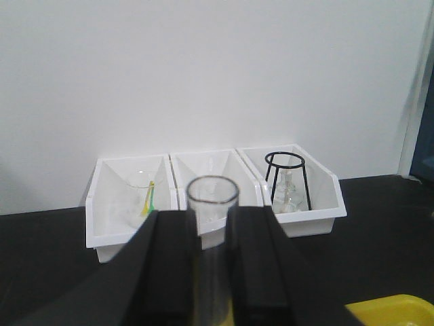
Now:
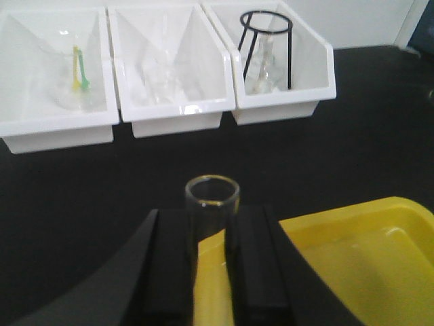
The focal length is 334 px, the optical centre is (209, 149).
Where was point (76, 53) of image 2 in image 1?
[150, 186]
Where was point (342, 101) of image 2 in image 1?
[354, 221]
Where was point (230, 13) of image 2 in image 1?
[257, 154]
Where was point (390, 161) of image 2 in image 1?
[402, 269]
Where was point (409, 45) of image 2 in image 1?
[410, 174]
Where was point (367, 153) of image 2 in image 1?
[381, 262]
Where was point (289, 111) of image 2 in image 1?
[310, 227]
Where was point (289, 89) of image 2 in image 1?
[309, 210]
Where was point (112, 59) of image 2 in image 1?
[177, 189]
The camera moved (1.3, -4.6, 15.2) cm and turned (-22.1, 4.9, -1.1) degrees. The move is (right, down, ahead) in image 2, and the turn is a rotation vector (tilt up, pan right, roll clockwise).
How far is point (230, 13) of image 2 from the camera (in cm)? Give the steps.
Match in image 1: (257, 154)
Lens distortion: small
With the camera's turn undone = (257, 154) rotated by (22.1, -4.9, 1.1) degrees = (231, 20)
Disparity in y = 20 - 13 = 7 px, too small to triangulate
Depth ≈ 59.8 cm
